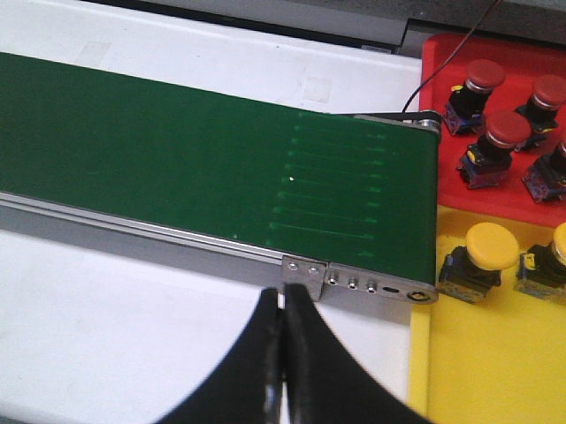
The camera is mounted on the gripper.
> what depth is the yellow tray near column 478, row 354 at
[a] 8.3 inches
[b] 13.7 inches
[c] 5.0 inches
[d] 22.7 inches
b
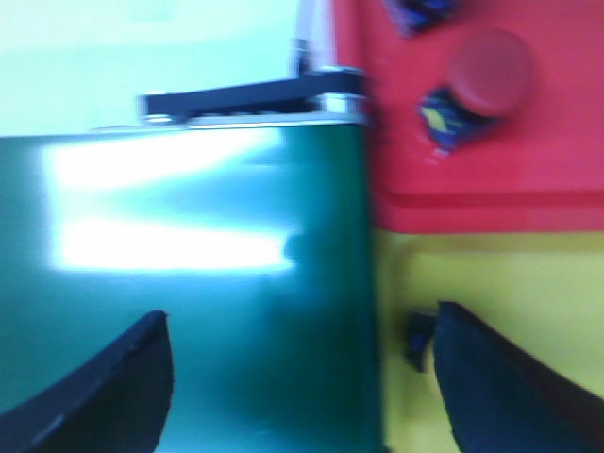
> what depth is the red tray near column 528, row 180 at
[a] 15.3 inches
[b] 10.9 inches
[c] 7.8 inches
b
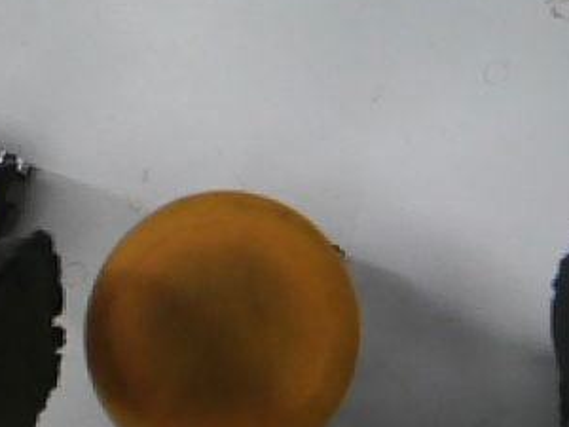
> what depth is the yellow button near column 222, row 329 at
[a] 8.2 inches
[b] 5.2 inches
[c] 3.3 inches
b
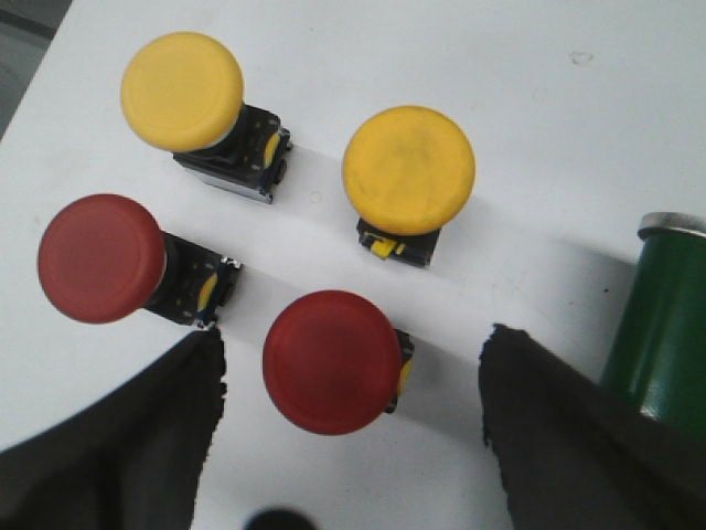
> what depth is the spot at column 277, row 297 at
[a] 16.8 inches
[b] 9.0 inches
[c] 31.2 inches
b
